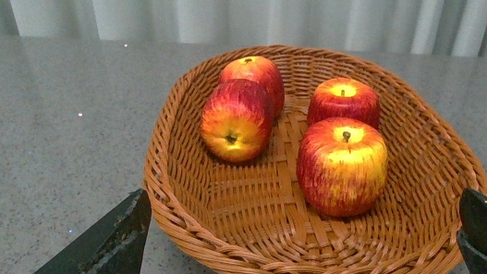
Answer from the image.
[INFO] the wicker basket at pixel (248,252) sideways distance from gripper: left 18mm
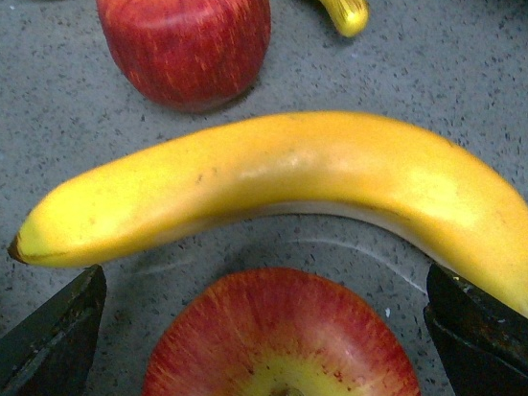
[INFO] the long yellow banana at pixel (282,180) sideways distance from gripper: right 11mm
